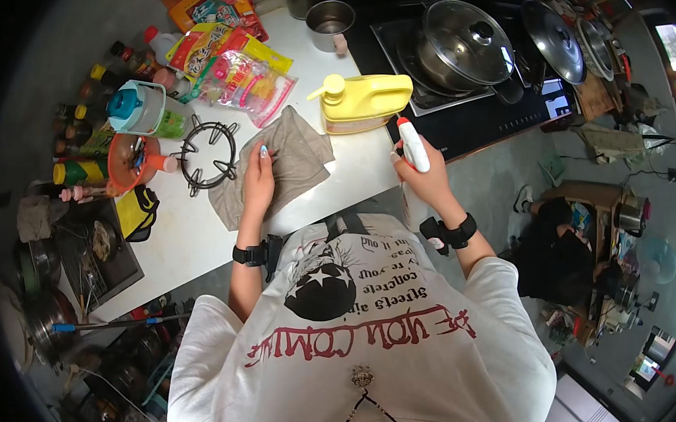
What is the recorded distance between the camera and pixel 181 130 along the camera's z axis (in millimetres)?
464

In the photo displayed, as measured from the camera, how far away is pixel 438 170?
32.7 cm

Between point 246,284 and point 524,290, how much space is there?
1904 millimetres

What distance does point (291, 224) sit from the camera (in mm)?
565

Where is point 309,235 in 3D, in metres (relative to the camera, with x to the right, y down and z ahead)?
(-0.061, 0.050, 0.507)

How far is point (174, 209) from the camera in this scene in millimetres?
557

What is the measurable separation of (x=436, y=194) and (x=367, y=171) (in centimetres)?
23.4

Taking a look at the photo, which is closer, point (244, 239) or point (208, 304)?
point (208, 304)

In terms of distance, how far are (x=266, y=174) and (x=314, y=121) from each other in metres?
0.200

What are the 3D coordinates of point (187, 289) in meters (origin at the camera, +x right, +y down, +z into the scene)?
(-1.044, 0.520, 1.370)

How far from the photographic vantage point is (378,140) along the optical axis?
53.1cm

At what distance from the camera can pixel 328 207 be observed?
557 millimetres

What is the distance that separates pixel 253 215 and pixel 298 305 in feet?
0.675

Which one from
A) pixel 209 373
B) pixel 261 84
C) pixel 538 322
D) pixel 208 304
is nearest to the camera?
pixel 209 373

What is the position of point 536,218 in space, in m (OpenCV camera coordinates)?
(1.283, 0.036, 1.193)

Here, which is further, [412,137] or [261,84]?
[261,84]

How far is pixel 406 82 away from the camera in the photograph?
32.3 centimetres

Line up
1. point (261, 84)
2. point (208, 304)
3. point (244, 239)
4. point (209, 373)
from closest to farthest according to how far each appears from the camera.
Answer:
point (209, 373), point (208, 304), point (244, 239), point (261, 84)

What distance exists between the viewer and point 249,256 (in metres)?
0.386

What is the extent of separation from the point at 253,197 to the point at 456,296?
0.345 metres

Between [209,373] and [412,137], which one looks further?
[412,137]

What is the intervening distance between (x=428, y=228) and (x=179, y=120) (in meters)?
0.570

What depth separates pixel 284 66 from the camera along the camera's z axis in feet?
1.659
